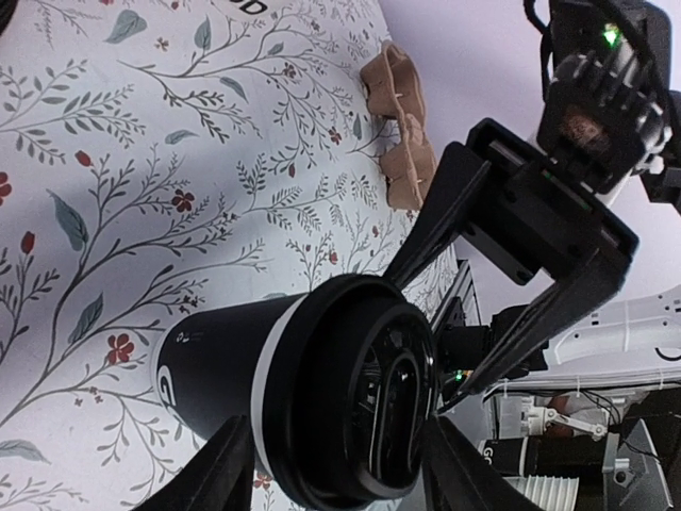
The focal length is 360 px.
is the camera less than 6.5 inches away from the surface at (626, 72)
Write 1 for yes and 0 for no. 1
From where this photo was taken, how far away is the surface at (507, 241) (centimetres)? Around 18 centimetres
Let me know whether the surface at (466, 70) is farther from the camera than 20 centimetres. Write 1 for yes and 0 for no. 1
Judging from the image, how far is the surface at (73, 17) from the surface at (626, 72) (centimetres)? Around 24 centimetres
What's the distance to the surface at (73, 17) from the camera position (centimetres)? Around 13 centimetres
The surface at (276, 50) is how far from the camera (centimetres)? Around 27 centimetres
